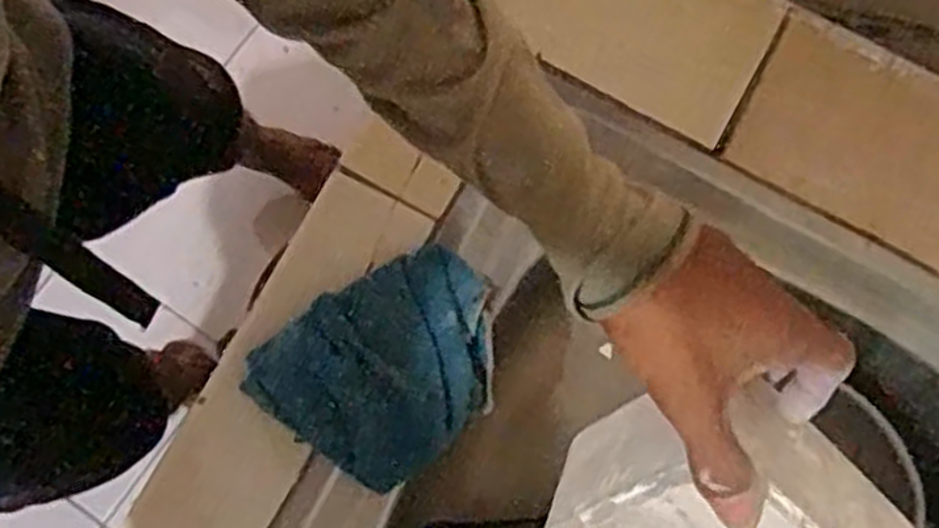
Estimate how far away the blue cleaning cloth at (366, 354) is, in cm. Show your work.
Opposite edges: (297, 438), (491, 282)
Real size ≈ 14.5 cm
Size in pixels = √((491 − 297)² + (438 − 282)²) = 249 px
Focal length ≈ 920 px
Depth = focal length × real size / size in pixels = 920 × 14.5 / 249 = 53.6 cm
